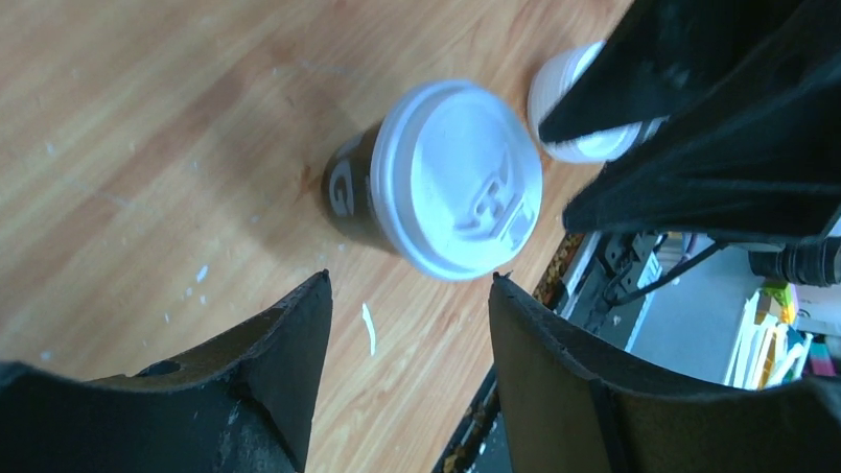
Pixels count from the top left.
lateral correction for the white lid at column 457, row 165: Right.
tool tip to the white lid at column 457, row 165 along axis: 6.0 centimetres.
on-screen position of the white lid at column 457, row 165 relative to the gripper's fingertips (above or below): Above.
